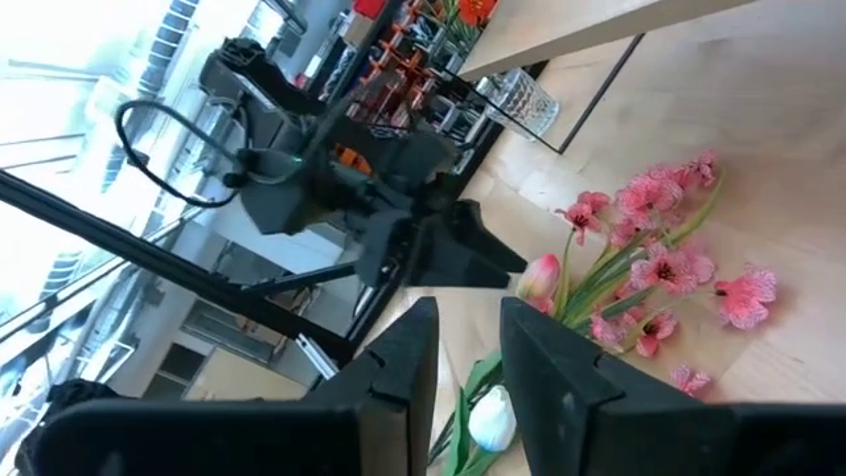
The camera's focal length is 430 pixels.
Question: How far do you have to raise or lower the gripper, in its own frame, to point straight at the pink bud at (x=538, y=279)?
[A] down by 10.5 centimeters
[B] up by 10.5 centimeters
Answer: A

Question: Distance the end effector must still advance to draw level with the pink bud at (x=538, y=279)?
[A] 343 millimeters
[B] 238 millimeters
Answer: B

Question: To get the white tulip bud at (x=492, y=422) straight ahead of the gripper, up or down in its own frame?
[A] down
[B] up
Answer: A

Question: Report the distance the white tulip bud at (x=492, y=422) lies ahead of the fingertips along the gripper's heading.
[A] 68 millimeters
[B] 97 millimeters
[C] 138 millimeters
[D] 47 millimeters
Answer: C

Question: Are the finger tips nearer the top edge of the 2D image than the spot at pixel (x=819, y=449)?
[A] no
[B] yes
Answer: B

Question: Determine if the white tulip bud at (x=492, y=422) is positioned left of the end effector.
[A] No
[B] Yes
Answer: A

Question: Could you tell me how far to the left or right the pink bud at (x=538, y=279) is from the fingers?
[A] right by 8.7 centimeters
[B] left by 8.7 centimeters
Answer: A

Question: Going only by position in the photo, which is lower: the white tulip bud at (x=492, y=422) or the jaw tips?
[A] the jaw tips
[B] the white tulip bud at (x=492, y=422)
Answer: B

